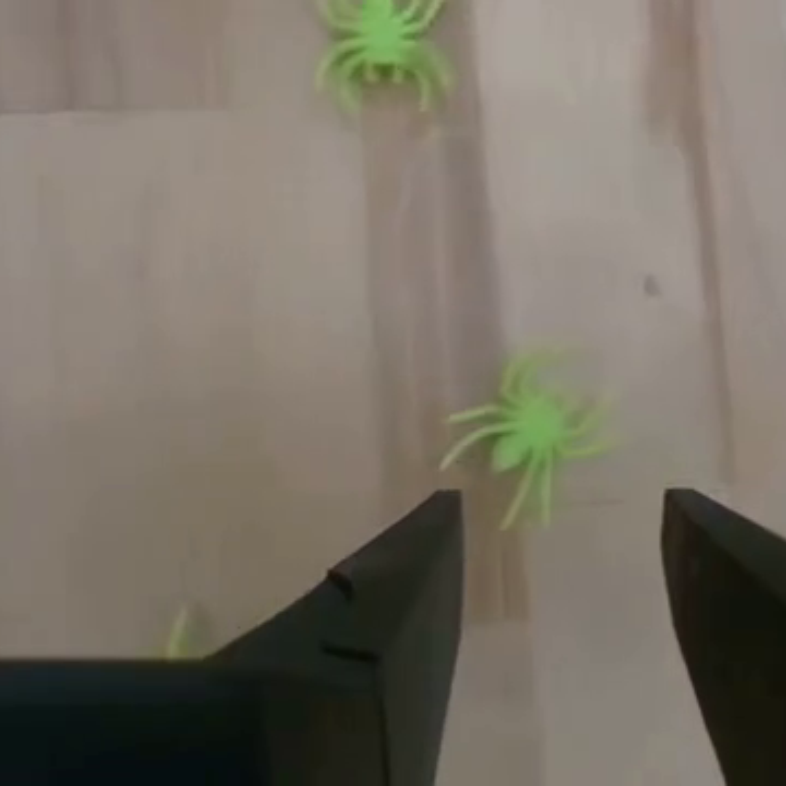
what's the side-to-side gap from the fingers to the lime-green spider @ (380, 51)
Left by 3.1 cm.
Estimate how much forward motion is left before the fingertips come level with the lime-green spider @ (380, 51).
5.2 cm.
